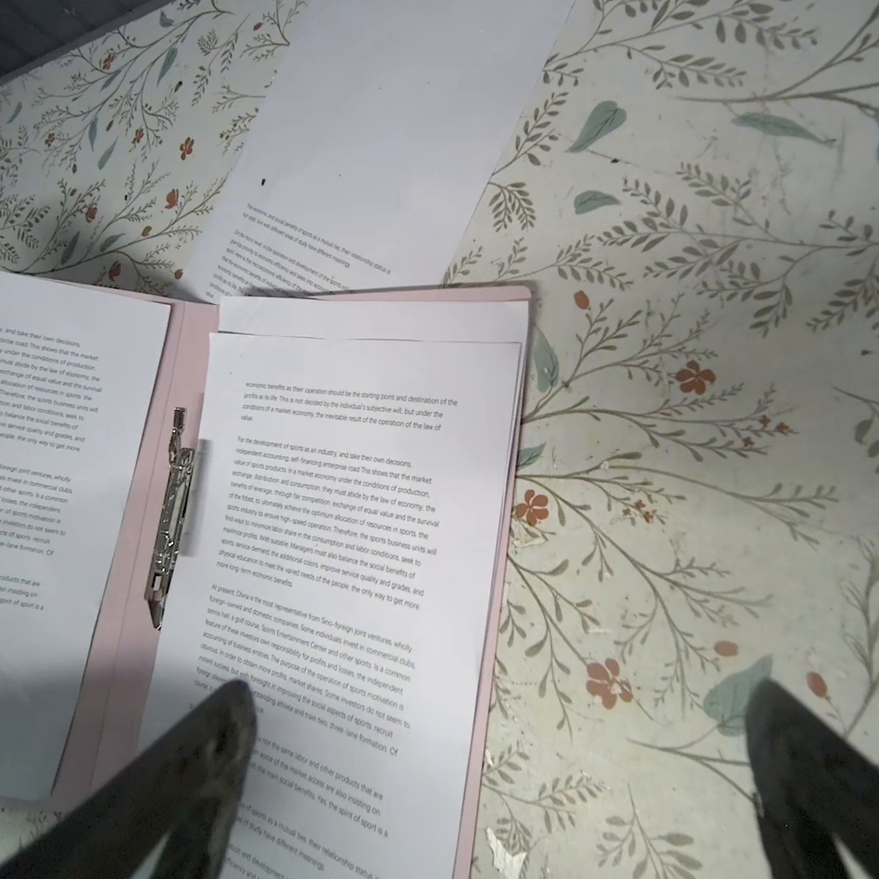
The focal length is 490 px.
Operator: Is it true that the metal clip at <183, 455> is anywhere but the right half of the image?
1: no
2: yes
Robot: 2
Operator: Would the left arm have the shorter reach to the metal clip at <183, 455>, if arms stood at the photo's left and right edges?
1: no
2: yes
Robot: 2
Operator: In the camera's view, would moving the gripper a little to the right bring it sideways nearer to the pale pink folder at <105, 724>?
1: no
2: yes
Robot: 1
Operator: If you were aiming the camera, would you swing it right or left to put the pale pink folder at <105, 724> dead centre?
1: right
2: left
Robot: 2
